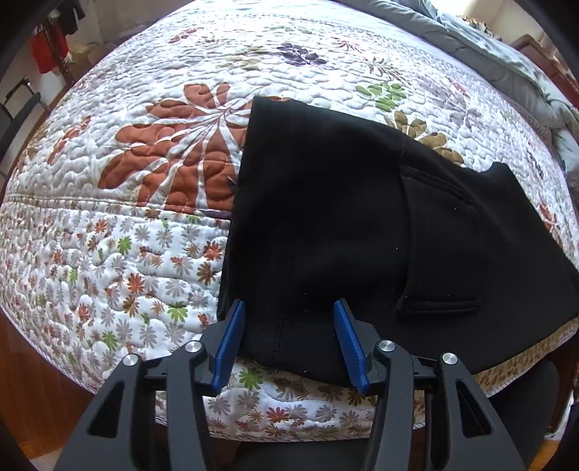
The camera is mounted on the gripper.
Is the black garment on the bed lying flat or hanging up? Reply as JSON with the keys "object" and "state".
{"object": "black garment", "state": "lying flat"}
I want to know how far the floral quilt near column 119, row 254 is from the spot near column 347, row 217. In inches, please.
6.1 inches
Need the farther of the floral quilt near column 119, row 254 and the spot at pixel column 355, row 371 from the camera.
the floral quilt near column 119, row 254
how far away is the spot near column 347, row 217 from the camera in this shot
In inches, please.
4.6 inches
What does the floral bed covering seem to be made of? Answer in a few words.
Quilted fabric, probably cotton
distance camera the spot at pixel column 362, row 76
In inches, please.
8.9 inches
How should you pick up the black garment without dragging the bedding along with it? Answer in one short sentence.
Pinch only the garment's fabric near an edge and lift it gently straight up off the quilt.
